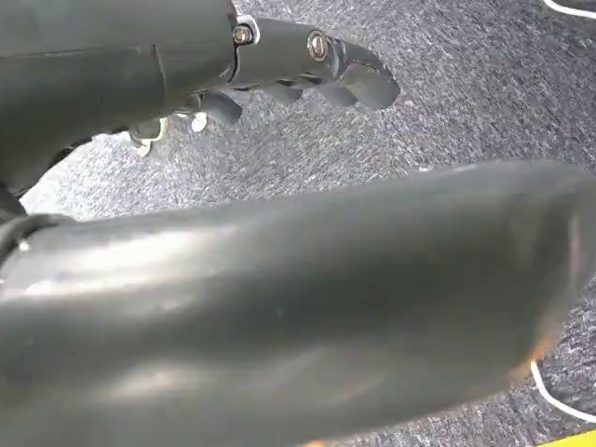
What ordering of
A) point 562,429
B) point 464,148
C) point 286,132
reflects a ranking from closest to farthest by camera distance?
point 562,429 → point 464,148 → point 286,132

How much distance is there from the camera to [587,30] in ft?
1.48

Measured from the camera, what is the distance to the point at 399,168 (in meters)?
0.53

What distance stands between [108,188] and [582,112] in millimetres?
809

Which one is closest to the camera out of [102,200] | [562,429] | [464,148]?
[562,429]

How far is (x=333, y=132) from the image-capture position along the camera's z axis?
0.59 meters

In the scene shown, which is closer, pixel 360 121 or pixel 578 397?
pixel 578 397

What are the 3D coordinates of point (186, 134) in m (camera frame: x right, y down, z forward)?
(-0.208, -0.166, 0.746)

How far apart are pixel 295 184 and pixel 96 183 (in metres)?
0.50

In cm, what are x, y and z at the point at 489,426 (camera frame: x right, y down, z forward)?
(19.9, 21.1, 41.5)

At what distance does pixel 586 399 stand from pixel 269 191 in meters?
0.46

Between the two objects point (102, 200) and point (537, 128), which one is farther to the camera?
point (102, 200)

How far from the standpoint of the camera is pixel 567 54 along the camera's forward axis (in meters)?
0.46

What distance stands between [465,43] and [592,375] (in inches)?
15.85

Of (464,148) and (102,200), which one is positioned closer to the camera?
(464,148)

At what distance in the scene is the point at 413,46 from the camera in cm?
55.0

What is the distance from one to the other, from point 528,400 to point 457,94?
358 mm

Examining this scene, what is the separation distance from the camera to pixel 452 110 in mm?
511

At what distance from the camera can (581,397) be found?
1.254 feet

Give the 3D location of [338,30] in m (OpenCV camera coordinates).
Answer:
(0.061, -0.293, 0.614)

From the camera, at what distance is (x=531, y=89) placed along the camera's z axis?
46.7 centimetres

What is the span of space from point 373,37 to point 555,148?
0.29 m

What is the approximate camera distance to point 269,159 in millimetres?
642
